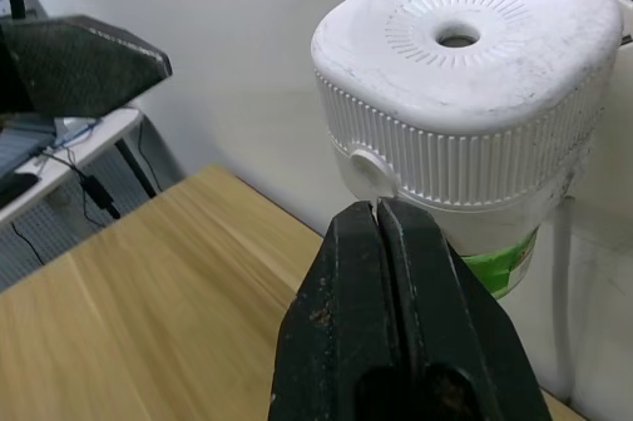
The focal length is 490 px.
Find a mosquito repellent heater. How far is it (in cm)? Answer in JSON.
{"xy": [464, 68], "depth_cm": 8.8}
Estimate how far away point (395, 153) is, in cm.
9.3
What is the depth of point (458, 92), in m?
0.084
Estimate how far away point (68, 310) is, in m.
0.459
